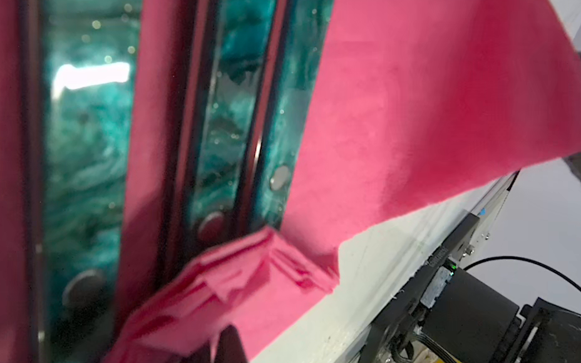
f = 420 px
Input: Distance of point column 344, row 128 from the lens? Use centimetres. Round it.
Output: The camera is 11 cm from point column 344, row 128.
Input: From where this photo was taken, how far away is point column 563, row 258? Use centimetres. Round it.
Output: Point column 563, row 258 sits about 68 cm away.
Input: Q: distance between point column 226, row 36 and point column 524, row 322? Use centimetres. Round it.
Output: Around 40 cm, point to point.
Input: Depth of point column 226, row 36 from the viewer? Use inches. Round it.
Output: Roughly 2 in from the viewpoint.
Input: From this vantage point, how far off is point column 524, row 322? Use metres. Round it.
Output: About 0.39 m.
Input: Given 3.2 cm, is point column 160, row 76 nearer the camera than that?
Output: no
